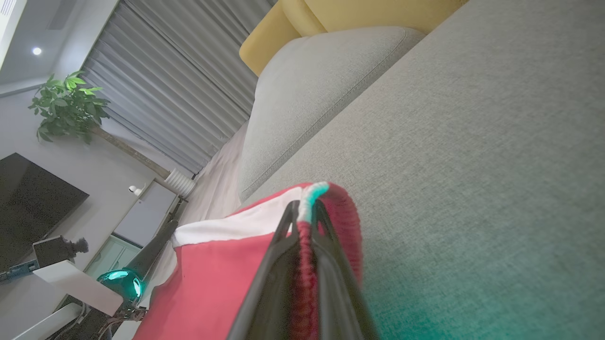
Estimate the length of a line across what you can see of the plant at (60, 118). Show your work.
Actual span ≈ 75.2 cm
Endpoints: (45, 140), (86, 86)
Span in the image = √((86 − 45)² + (140 − 86)²) = 68 px
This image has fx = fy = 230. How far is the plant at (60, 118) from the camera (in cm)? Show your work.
Distance from the camera = focal length × actual span / span in the image = 230 × 75.2 / 68 = 254.4 cm
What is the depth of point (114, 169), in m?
2.805
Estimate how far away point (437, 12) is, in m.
0.403
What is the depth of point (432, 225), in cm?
12.4
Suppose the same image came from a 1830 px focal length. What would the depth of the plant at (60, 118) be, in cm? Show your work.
Distance from the camera = focal length × actual span / span in the image = 1830 × 75.2 / 68 = 2023.8 cm
